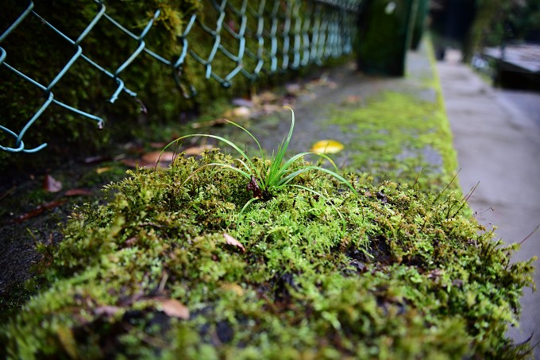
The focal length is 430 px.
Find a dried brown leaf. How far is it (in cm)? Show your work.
Location: (209, 123)
Edge pixels: (191, 125), (226, 120)
Size in the image = sqrt((226 - 191)**2 + (125 - 120)**2) = 35 px
Real size ~ 4.1 cm
Distance from the camera = focal length * real size / size in the image = 430 * 4.1 / 35 = 50.4 cm
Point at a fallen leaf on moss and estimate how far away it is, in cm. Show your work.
Location: (39, 210)
Edge pixels: (14, 221), (67, 200)
Size in the image = sqrt((67 - 14)**2 + (221 - 200)**2) = 57 px
Real size ~ 4.7 cm
Distance from the camera = focal length * real size / size in the image = 430 * 4.7 / 57 = 35.5 cm
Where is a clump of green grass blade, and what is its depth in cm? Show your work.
Location: (275, 167)
Edge pixels: (166, 146), (352, 184)
Size in the image = sqrt((352 - 166)**2 + (184 - 146)**2) = 190 px
Real size ~ 14.0 cm
Distance from the camera = focal length * real size / size in the image = 430 * 14.0 / 190 = 31.7 cm
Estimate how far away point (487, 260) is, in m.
0.27
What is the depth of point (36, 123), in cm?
38.1
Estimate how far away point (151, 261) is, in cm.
25.6
